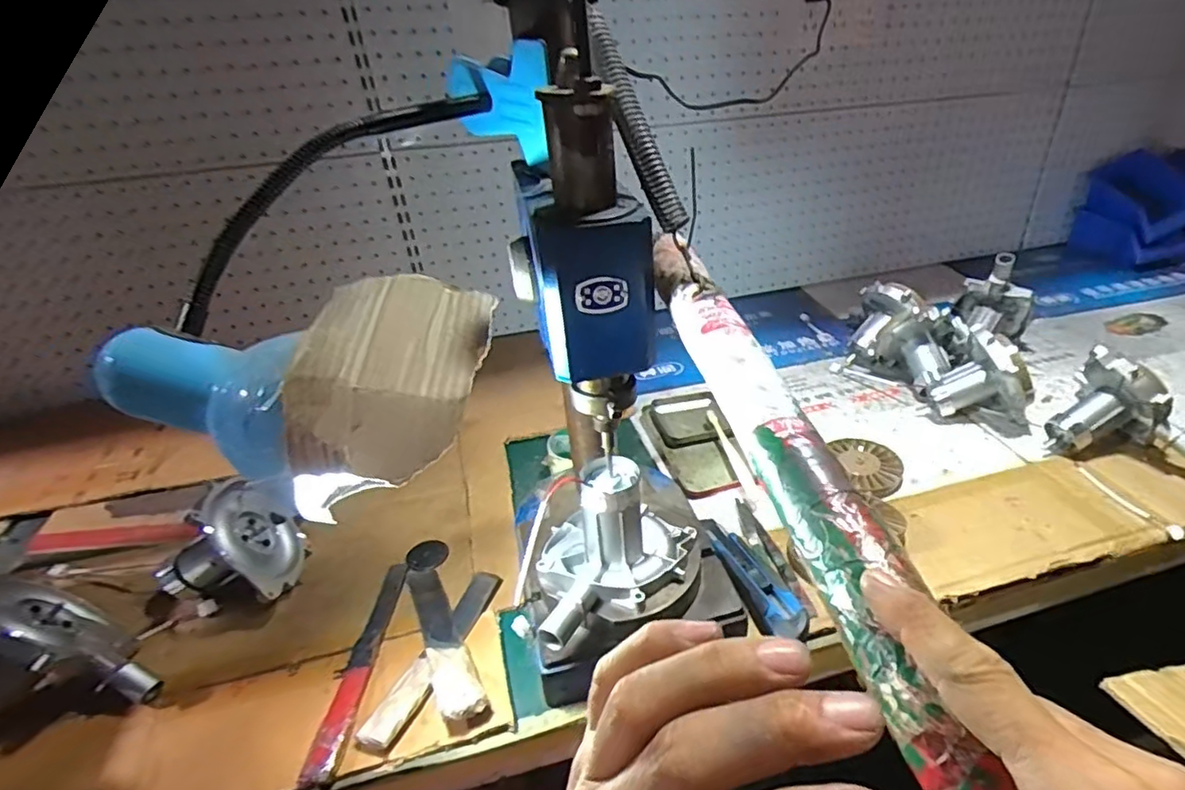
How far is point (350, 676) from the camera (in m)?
0.581
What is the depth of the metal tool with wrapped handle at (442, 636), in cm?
62.3
